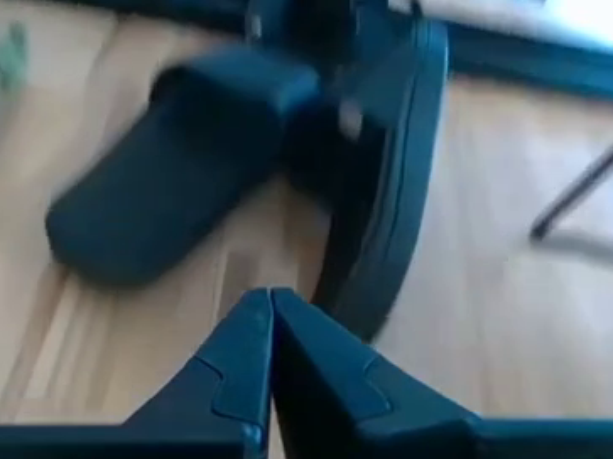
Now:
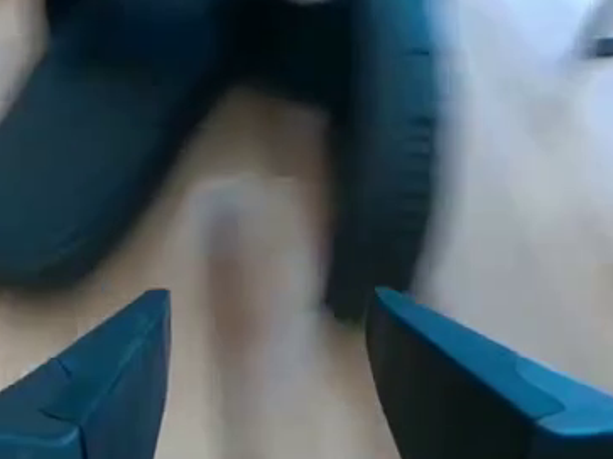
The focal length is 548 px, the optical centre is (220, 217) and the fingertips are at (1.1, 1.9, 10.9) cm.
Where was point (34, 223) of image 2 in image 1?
[119, 242]
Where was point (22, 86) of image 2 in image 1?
[124, 134]
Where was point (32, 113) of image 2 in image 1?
[129, 158]
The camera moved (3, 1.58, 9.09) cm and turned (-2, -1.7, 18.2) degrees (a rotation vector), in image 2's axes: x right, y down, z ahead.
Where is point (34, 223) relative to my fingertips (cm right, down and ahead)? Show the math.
Match in image 1: (119, 242)
Lens distortion: small
With the camera's turn undone = (119, 242) rotated by (2, 1.7, -18.2) degrees = (145, 251)
Disparity in x = 145 − 34 = 111 px
Pixels from centre = 145 − 220 = -75 px
Depth = (focal length × move right − pixels from centre × move ahead) ÷ disparity = (548 × 3 − (-75) × 9.09) ÷ 111 = (1644 − (-681.75)) ÷ 111 = 2325.75 ÷ 111 = 21.0 cm
Right of the camera = (x − centre x) × depth ÷ focal length = (34 − 220) × 21.0 ÷ 548 = -7.1 cm
Down from the camera = (y − centre y) × depth ÷ focal length = (223 − 217) × 21.0 ÷ 548 = 0.2 cm
From the fingertips = (right, down, depth) − fingertips = (-7.1, 0.2, 21.0) − (1.1, 1.9, 10.9) = (-8.2, -1.7, 10.1) cm
If I closed now, would that point be between the fingertips? no
